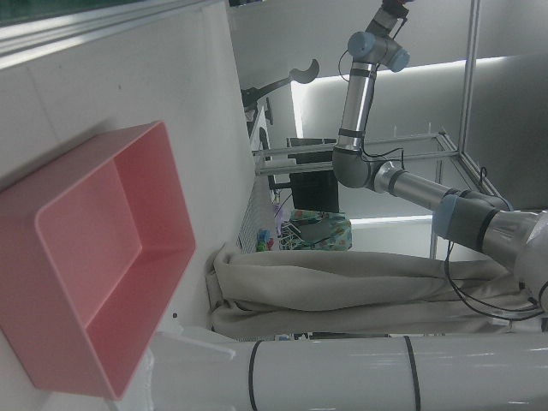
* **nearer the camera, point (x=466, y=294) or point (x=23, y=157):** point (x=23, y=157)
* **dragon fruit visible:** no
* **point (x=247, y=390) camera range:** 64 cm
